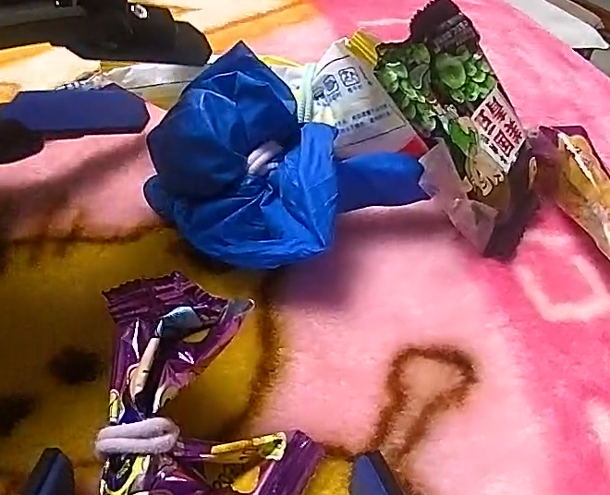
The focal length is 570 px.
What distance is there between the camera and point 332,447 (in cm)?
12.3

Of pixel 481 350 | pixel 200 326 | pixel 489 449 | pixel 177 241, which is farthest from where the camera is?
pixel 177 241

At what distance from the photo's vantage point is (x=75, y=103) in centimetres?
17.5

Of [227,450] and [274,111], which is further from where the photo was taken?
[274,111]

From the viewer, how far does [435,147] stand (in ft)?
0.512

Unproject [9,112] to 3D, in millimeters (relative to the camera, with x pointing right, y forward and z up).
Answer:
(-92, 161, 46)

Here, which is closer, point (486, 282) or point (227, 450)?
point (227, 450)

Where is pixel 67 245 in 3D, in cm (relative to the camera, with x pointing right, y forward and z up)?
(-7.4, 16.9, 0.2)

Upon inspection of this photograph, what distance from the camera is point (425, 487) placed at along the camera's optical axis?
11.7 cm

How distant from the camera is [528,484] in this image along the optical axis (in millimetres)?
117

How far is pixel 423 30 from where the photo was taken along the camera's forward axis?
0.553 ft

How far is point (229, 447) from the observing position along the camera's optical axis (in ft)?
0.349

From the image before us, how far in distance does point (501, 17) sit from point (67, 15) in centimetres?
30.0

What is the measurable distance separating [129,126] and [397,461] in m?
0.138

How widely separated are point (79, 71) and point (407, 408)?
9.09 inches

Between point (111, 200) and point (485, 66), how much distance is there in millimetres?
136

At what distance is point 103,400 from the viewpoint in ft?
0.422

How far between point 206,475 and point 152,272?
0.073 metres

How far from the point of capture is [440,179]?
157 mm

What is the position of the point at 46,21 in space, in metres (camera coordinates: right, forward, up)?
(-0.064, 0.129, 0.061)

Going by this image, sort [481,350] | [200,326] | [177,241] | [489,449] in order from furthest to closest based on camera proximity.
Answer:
[177,241] → [481,350] → [489,449] → [200,326]

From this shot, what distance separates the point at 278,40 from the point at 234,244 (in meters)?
0.169

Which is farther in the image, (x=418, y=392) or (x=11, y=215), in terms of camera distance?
(x=11, y=215)
